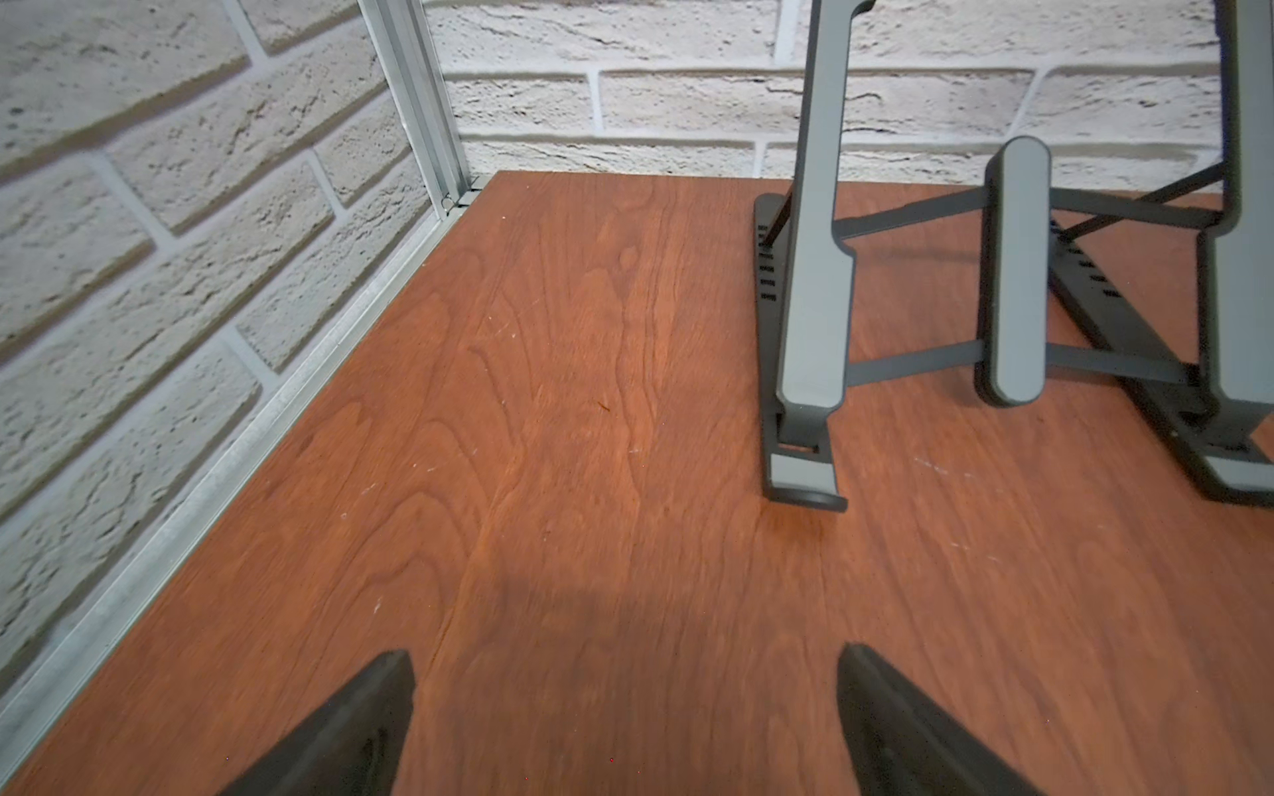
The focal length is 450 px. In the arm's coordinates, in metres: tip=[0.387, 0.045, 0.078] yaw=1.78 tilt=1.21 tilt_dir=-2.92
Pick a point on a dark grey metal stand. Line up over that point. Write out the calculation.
Dark grey metal stand: at (807, 302)
Going straight down, the gripper lands at: (640, 727)
Gap right in the image ≈ 0.079 m
Gap up in the image ≈ 0.138 m
Image right, in the arm's axes = (cos(yaw), sin(yaw)) = (cos(1.78), sin(1.78)) = (-0.208, 0.978)
Image up, in the arm's axes = (-sin(yaw), cos(yaw)) = (-0.978, -0.208)
Move = gap right × image right + gap up × image up = 0.079 × (-0.208, 0.978) + 0.138 × (-0.978, -0.208) = (-0.151, 0.049) m
Target = tip + move = (0.387, 0.045) + (-0.151, 0.049) = (0.236, 0.094) m
Length of the move = √((-0.151)² + 0.049²) = 0.159 m
Lined up before moving (within 0.02 m)? 0.159 ≥ 0.02, so no
